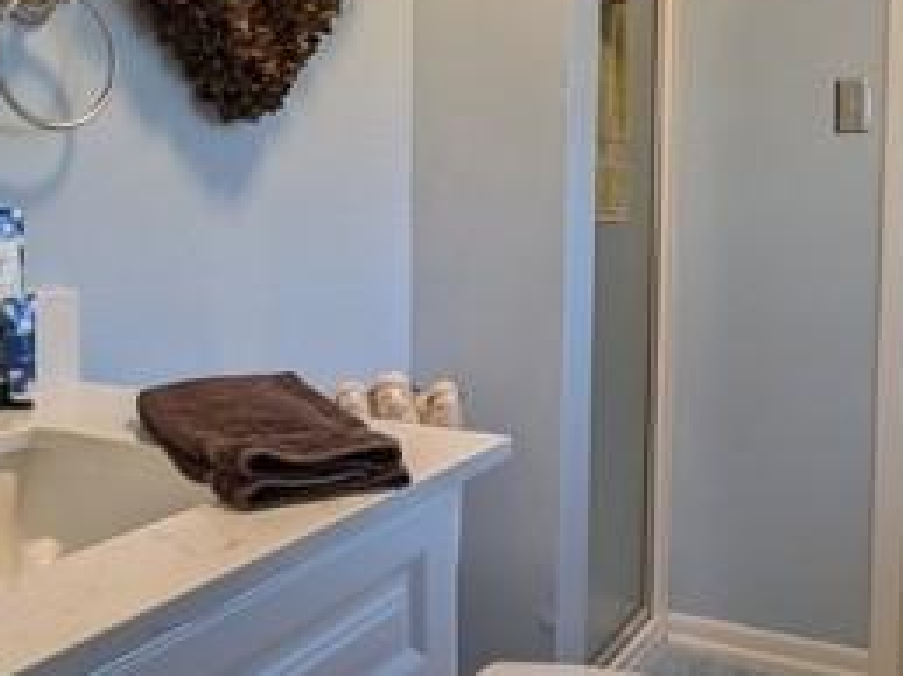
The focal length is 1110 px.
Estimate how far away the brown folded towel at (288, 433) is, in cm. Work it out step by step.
Edge pixels: (165, 457), (392, 435)
True size ≈ 19.4 cm
Size in the image = √((392 − 165)² + (457 − 435)²) = 228 px
Distance from the camera = focal length × true size ÷ size in the image = 1110 × 19.4 ÷ 228 = 94.4 cm
